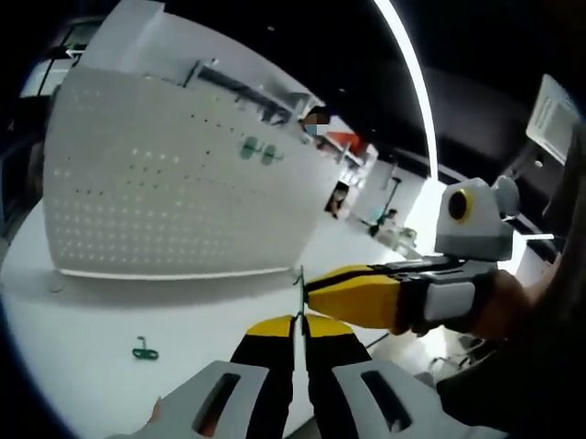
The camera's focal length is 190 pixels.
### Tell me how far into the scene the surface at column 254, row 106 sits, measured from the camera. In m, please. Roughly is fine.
2.53 meters

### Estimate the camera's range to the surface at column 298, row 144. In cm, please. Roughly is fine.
42 centimeters

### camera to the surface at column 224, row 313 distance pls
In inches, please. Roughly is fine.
14 inches

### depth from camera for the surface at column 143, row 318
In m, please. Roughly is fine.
0.23 meters

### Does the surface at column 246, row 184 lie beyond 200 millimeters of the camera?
yes

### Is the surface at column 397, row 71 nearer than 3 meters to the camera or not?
yes

